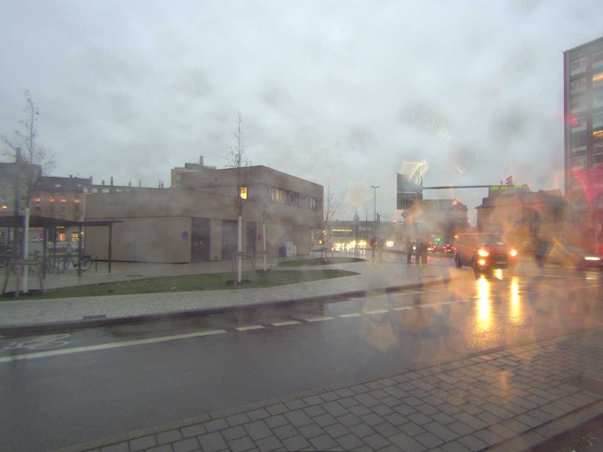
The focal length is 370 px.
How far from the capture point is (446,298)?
8.61 meters

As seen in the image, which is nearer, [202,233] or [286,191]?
[202,233]

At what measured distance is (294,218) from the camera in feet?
121

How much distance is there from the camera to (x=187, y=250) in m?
23.9

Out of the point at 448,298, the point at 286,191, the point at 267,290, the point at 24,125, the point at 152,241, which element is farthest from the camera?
the point at 286,191

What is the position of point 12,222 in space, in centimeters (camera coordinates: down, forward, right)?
(-15, 1999, -1500)

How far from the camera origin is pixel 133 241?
24.9 m

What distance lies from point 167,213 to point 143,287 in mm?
11342

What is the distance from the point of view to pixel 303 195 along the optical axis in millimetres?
38956

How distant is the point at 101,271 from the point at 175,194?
665cm

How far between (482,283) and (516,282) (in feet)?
5.00

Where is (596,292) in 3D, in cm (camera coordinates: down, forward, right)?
(434, 2427, 1998)

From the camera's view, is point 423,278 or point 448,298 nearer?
point 448,298

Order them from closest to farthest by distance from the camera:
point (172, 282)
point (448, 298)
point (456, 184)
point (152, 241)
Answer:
1. point (448, 298)
2. point (172, 282)
3. point (152, 241)
4. point (456, 184)

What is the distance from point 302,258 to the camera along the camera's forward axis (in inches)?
1128

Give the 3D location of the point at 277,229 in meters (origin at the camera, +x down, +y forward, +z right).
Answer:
(0.32, 34.11, -2.16)

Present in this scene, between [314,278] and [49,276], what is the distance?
37.3 ft

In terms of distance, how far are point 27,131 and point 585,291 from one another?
3141 centimetres

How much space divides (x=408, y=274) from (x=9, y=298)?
42.5 feet

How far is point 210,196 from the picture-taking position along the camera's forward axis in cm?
2598

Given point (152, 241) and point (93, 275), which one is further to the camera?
point (152, 241)

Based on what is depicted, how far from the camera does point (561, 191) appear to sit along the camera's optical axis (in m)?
71.1

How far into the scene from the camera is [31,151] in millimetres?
11386
